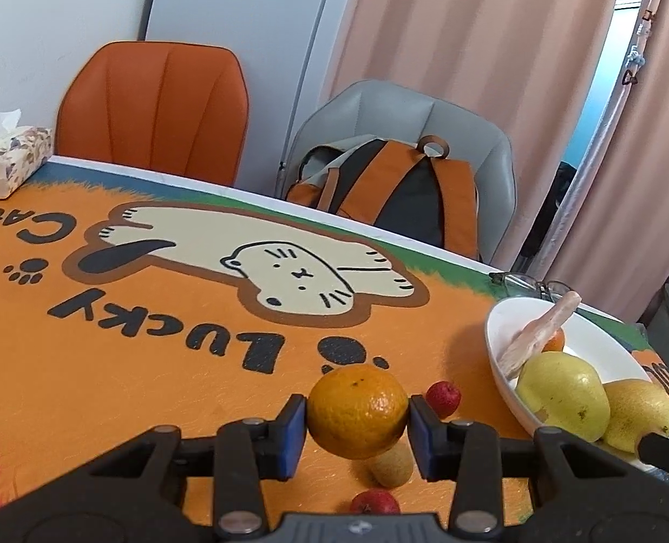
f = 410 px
Distance of the point at column 518, row 67 from the lens? Answer in a sentence. The point at column 518, row 67 is at a depth of 122.9 centimetres.
Tell me the distance between the camera and the tan fruit @ column 391, row 466. Answer in a sentence. The range from the camera to the tan fruit @ column 391, row 466 is 19.7 centimetres.
Give me the range from the camera to the worktop @ column 92, row 359. Answer in a sentence. The z-distance from the camera to the worktop @ column 92, row 359 is 22.2 centimetres.
In terms of distance to the camera, which is greater: the red berry @ column 375, row 503 or the white bowl @ column 509, row 327? Answer in a sentence. From the camera's viewpoint, the farther of the red berry @ column 375, row 503 and the white bowl @ column 509, row 327 is the white bowl.
In this image, which is closer: the point at column 561, row 6 or the point at column 242, row 212? Answer in a sentence. Comparing the point at column 561, row 6 with the point at column 242, row 212, the nearer to the camera is the point at column 242, row 212.
Tell me which of the point at column 73, row 119 and the point at column 52, row 164 is more distant from the lens. Answer in a sentence. From the camera's viewpoint, the farther of the point at column 73, row 119 and the point at column 52, row 164 is the point at column 73, row 119.
Quick one: depth of the point at column 490, row 185? Answer in a sentence. The point at column 490, row 185 sits 75.3 centimetres from the camera.
